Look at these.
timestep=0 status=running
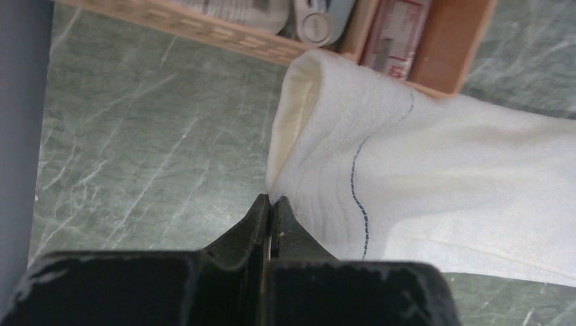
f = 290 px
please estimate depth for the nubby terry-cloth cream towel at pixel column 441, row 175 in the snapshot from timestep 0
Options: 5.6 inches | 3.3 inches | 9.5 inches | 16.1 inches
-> 9.5 inches
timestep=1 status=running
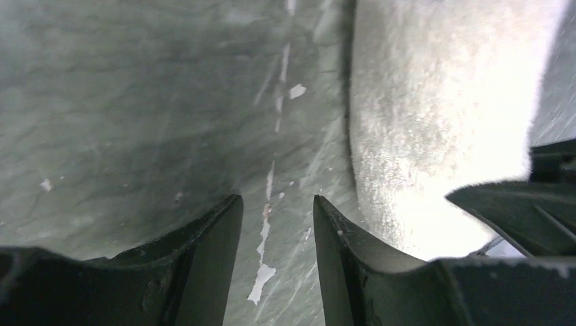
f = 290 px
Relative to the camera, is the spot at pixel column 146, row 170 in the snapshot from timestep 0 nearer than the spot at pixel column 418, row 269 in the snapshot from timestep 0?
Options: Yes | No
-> No
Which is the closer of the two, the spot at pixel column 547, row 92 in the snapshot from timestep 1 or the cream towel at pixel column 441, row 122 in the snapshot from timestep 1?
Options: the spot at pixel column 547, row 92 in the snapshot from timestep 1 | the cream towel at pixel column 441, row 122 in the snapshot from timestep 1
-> the cream towel at pixel column 441, row 122 in the snapshot from timestep 1
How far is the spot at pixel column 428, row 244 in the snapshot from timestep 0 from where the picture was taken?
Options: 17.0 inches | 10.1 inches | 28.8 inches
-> 10.1 inches
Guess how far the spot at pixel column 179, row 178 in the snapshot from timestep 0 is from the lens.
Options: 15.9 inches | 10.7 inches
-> 10.7 inches
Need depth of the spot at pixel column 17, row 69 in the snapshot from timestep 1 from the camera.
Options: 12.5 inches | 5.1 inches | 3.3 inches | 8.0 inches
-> 3.3 inches
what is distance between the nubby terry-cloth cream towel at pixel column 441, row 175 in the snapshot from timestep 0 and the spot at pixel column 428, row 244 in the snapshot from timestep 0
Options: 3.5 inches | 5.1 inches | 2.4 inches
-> 2.4 inches
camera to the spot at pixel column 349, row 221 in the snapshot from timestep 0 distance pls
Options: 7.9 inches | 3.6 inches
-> 7.9 inches
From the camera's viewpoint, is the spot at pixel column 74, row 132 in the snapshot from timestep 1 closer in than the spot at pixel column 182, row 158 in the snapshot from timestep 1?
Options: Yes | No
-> Yes
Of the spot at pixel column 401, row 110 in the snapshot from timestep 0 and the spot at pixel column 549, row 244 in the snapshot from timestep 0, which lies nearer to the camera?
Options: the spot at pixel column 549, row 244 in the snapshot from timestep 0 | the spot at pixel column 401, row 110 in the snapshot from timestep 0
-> the spot at pixel column 401, row 110 in the snapshot from timestep 0
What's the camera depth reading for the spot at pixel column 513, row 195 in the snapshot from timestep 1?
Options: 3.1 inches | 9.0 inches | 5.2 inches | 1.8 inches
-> 5.2 inches
